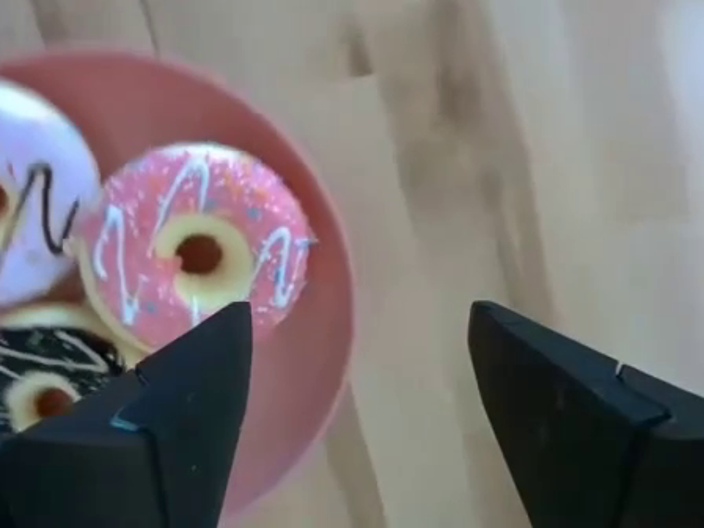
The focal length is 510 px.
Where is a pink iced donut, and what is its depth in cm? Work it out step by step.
Pixel: (198, 244)
Edges: (77, 256), (310, 232)
Size in pixels = √((310 - 77)² + (256 - 232)²) = 234 px
Real size ≈ 8.3 cm
Distance from the camera = focal length · real size / size in pixels = 510 · 8.3 / 234 = 18.1 cm
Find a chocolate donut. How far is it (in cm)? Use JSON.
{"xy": [24, 377], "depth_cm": 19.3}
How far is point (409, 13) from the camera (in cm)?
22.0
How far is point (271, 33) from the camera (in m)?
0.217
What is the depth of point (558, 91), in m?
0.229
